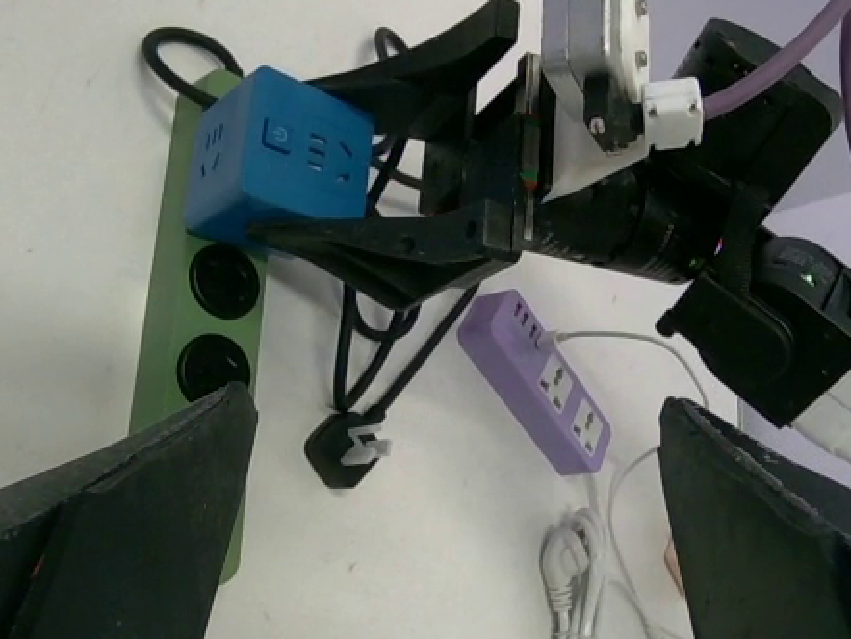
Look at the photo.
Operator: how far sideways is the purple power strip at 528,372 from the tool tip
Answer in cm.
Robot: 3.4 centimetres right.
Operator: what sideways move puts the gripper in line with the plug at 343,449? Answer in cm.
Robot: 7.2 centimetres left.
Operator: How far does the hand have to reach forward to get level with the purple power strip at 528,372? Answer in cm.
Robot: Around 22.9 centimetres.
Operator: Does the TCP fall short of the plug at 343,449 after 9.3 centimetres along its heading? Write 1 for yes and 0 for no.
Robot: 1
